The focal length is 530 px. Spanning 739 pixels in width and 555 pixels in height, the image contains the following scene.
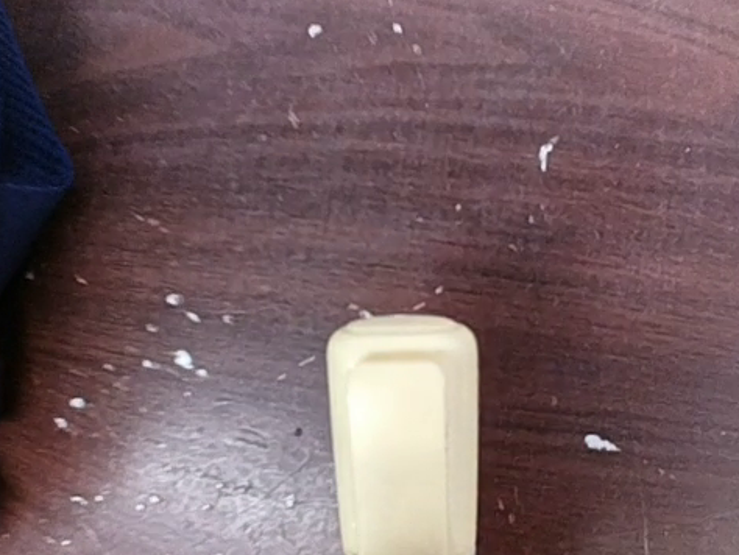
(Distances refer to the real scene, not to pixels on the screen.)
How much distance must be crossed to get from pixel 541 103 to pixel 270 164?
6.7cm

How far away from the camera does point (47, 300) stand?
0.138 meters

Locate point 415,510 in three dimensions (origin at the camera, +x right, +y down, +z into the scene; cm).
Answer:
(0.7, 3.6, 7.6)

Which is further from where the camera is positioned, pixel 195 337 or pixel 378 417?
pixel 195 337

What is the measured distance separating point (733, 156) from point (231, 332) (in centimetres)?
13.3

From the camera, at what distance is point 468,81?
12.1cm

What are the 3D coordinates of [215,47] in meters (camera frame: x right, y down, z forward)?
(-0.043, -0.063, 0.133)

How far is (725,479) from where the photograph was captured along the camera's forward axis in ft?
0.339

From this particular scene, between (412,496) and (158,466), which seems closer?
(412,496)

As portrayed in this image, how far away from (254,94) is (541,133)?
2.85 inches

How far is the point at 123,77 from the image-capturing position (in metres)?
0.138

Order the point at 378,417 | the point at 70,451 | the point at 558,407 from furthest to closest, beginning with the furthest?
the point at 70,451, the point at 558,407, the point at 378,417

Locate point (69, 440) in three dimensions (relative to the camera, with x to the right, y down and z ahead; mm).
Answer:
(-90, 46, 134)

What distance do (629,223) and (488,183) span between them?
0.034m

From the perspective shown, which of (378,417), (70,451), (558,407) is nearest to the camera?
(378,417)

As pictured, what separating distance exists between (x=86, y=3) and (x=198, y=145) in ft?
0.252

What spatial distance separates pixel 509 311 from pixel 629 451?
45 mm

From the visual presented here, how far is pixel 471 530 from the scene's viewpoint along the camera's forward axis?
0.077 m

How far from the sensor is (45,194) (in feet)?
0.399

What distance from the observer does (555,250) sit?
115 mm

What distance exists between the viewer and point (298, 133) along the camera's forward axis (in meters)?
0.127

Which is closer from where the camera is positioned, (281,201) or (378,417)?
(378,417)

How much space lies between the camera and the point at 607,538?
4.25 inches
